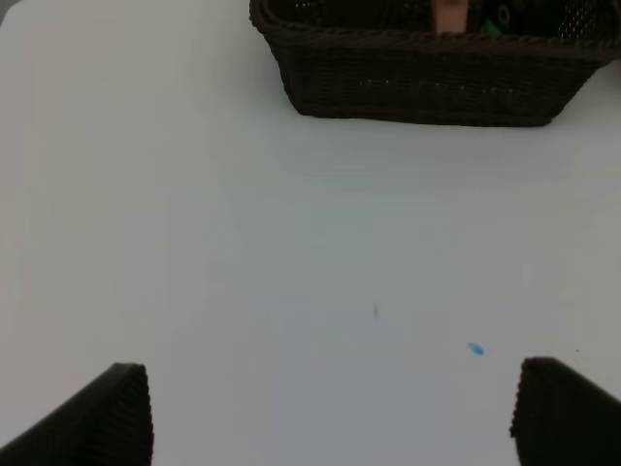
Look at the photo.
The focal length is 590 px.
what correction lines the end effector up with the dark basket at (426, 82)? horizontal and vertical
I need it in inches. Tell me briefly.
3.5 inches to the right and 0.1 inches up, roughly.
